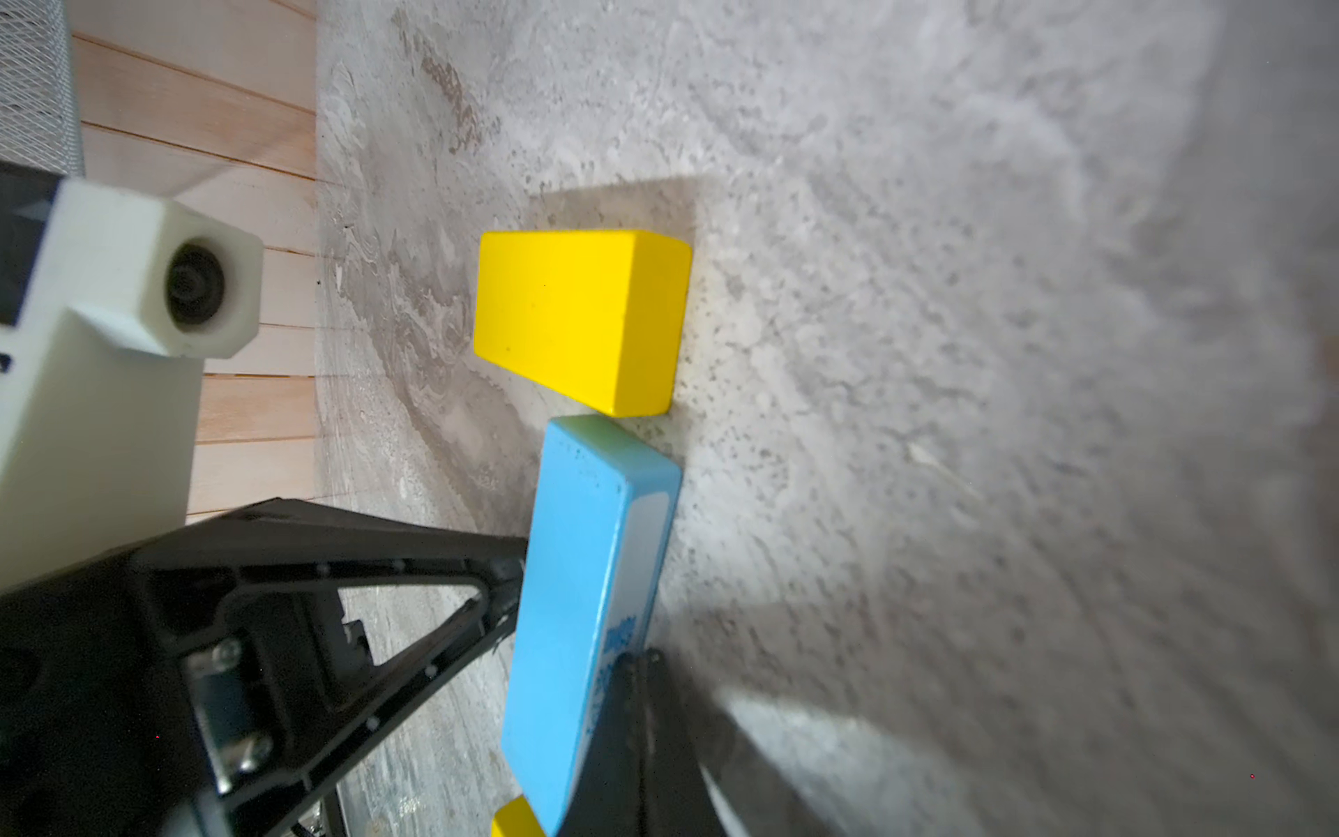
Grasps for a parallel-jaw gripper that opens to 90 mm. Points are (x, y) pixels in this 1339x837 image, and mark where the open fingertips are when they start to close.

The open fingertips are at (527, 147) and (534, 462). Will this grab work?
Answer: Yes

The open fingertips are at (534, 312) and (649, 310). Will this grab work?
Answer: No

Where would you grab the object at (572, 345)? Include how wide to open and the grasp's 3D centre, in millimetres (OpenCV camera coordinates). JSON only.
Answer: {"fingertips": [[547, 452], [586, 142]], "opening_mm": 68, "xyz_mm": [-18, -23, 111]}

